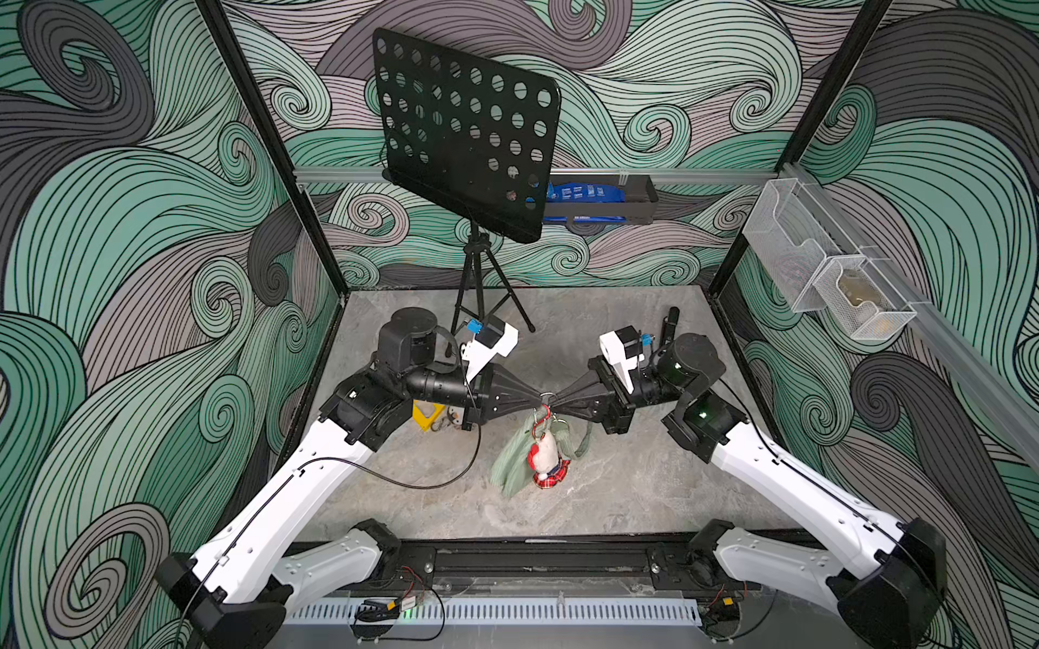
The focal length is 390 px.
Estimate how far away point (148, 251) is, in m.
0.607
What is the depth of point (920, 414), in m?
0.653
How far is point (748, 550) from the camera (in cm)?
58.5
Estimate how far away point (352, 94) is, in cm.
84.5
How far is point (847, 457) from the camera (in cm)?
79.6
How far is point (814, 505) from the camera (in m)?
0.434
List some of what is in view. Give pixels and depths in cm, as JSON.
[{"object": "black stapler", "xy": [670, 322], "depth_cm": 110.4}, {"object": "blue snack package", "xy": [568, 192], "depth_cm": 94.4}, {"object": "black base rail", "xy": [614, 564], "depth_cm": 75.9}, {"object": "white perforated cable duct", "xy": [666, 610], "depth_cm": 70.9}, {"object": "black perforated music stand", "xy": [478, 137], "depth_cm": 68.3}]
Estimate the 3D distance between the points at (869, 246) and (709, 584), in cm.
66.7
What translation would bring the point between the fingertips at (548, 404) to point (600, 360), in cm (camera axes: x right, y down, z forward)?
7.8, -5.9, 2.4
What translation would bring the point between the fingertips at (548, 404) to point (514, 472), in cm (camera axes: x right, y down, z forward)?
-4.8, 9.9, 0.5
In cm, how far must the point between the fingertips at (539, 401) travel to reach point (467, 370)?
11.0
